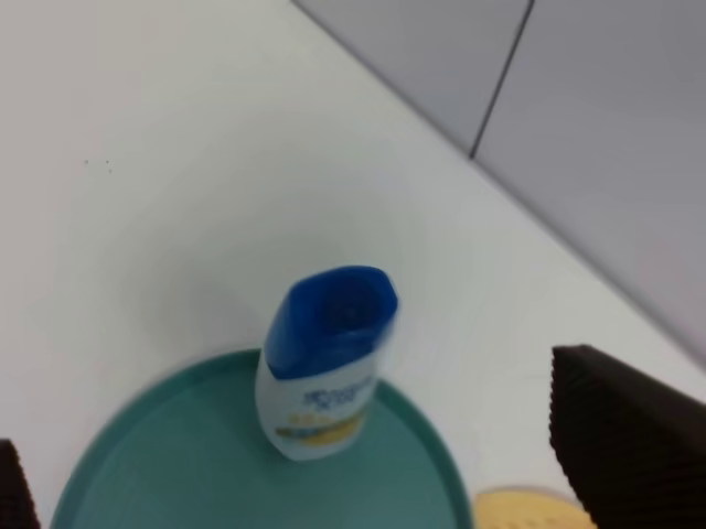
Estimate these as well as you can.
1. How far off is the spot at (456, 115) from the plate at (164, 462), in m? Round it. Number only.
0.34
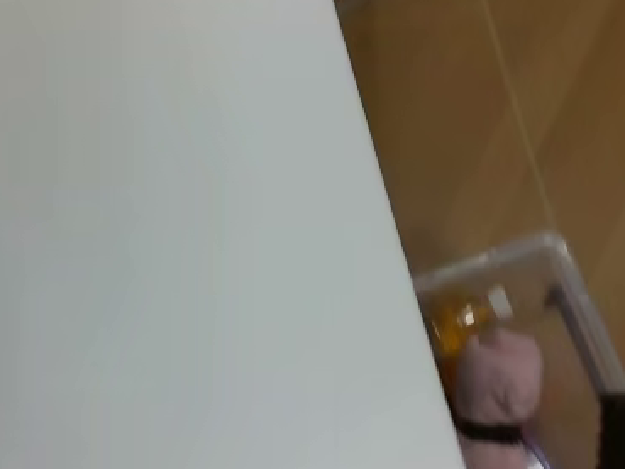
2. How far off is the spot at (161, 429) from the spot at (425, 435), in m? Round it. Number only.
0.10
